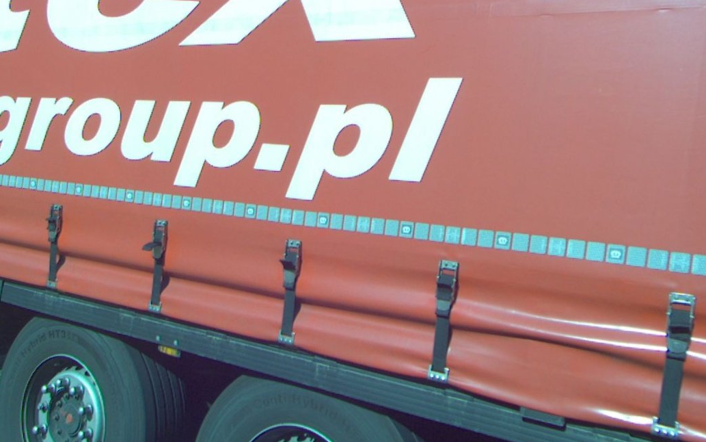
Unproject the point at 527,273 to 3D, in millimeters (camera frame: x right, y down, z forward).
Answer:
(631, 184, 2470)

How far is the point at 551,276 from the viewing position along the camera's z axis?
8.00ft

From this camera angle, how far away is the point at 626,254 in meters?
2.35

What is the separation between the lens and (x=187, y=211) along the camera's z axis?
8.68 ft

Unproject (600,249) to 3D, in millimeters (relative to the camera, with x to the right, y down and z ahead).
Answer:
(859, 98, 2394)

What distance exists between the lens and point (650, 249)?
2.36 metres

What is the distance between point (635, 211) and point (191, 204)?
6.27 feet

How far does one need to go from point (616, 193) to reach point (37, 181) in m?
2.48

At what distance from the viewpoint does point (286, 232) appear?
8.84ft

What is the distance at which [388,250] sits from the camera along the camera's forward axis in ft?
8.71

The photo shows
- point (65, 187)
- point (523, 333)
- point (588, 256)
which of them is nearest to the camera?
point (588, 256)

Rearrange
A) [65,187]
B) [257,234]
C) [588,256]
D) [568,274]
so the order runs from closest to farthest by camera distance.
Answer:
1. [588,256]
2. [568,274]
3. [257,234]
4. [65,187]

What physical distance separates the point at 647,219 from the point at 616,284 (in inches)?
9.4

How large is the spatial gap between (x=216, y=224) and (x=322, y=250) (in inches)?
19.4

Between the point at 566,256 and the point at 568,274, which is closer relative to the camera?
the point at 566,256

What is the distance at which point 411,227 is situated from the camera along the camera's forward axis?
2.19 metres

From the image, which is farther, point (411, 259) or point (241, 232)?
point (241, 232)

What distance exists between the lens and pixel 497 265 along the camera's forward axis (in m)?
2.44

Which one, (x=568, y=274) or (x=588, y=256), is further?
(x=568, y=274)

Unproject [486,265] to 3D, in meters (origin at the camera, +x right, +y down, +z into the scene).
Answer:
(0.49, 0.16, 2.51)

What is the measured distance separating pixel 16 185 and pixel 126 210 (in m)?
0.57

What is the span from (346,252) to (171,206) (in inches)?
28.8

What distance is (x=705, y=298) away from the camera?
221 centimetres
